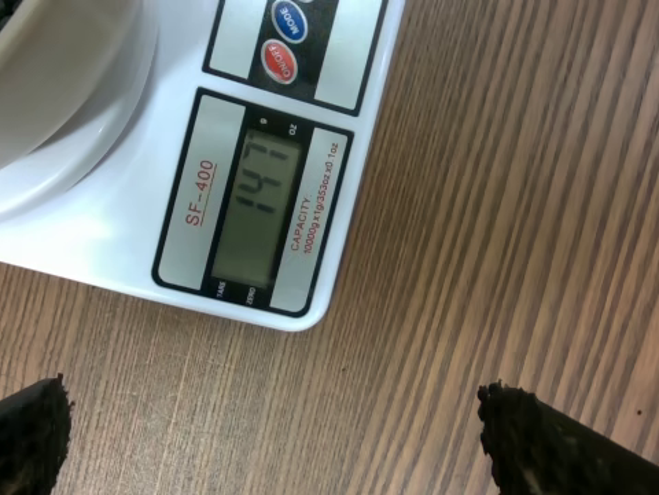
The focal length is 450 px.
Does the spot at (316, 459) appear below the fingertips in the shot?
Yes.
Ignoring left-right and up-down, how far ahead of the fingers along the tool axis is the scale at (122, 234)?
About 6.6 cm.
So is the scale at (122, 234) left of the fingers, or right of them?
Left.
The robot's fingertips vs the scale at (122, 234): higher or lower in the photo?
Lower.
